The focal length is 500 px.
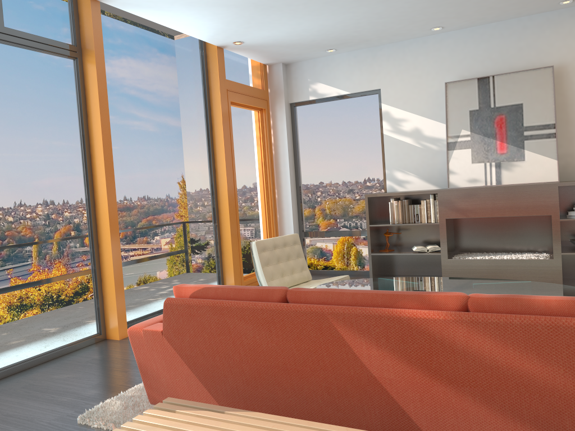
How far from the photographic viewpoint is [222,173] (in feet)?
20.8

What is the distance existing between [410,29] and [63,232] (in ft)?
15.0

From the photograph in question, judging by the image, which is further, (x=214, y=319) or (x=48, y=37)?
(x=48, y=37)

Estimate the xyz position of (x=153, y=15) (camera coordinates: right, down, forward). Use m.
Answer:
(-1.36, -1.98, 5.05)

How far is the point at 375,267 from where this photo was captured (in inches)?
253

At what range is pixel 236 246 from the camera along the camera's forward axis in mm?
6430

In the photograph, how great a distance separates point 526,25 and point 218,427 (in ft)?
19.3

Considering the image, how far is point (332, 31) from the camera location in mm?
5987

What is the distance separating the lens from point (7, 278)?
3.91 metres

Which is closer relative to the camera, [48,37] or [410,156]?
[48,37]

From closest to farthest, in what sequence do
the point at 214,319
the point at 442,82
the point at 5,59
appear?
the point at 214,319 < the point at 5,59 < the point at 442,82

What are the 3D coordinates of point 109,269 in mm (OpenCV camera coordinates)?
(-1652, 539, 4630)

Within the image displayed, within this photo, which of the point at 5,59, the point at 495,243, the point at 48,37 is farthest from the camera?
the point at 495,243

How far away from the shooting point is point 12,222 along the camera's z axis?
13.0 feet

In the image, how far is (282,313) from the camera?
2125 millimetres

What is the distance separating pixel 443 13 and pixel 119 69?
11.7ft

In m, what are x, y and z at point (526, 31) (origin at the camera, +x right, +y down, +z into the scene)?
(2.84, -2.14, 5.92)

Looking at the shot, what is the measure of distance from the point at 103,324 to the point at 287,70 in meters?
4.51

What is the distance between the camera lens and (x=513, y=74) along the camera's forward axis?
19.3 feet

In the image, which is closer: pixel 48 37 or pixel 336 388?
pixel 336 388

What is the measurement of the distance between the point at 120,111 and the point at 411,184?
149 inches

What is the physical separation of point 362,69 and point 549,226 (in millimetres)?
3155

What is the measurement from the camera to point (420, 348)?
188cm
